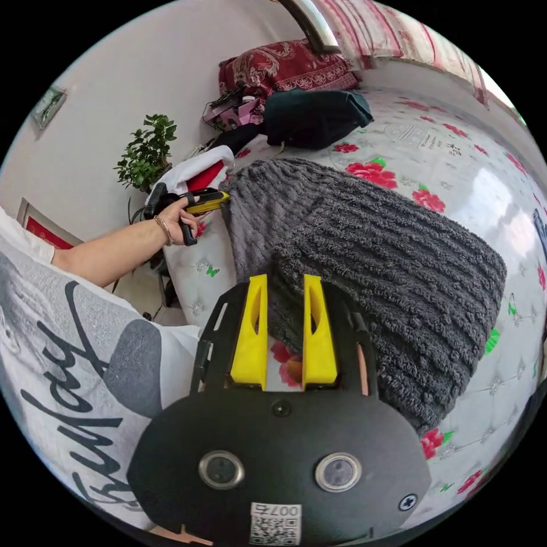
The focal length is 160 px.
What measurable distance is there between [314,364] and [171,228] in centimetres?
38.0

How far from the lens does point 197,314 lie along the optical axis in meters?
0.41

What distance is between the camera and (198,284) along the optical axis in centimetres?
45.5

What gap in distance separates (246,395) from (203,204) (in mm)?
433

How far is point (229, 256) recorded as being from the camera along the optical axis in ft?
1.46

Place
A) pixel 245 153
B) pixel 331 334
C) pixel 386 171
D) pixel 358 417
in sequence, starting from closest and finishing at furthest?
1. pixel 358 417
2. pixel 331 334
3. pixel 386 171
4. pixel 245 153

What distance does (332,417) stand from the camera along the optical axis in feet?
0.12

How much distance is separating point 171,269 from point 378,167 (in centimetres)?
76.3

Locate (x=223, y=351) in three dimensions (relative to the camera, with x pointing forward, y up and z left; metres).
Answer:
(0.069, -0.035, 0.023)

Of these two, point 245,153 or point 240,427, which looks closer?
point 240,427

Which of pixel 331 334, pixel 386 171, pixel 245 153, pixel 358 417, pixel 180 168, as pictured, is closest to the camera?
pixel 358 417

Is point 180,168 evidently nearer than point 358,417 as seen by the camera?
No

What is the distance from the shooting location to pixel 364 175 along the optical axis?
371 mm

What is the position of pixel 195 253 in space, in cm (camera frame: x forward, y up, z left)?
(52.3, 7.0, 26.5)

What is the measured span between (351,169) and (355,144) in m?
0.18

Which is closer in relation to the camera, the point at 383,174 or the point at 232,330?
the point at 232,330

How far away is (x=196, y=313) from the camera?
0.41 m

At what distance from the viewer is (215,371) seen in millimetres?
60

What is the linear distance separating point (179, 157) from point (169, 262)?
105.8 centimetres

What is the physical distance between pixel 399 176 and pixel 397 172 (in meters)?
0.02

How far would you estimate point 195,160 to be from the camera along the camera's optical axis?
1.699 ft

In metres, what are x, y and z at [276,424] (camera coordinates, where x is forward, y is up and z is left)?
(0.038, -0.046, -0.001)

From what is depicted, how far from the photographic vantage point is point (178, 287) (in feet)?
1.62
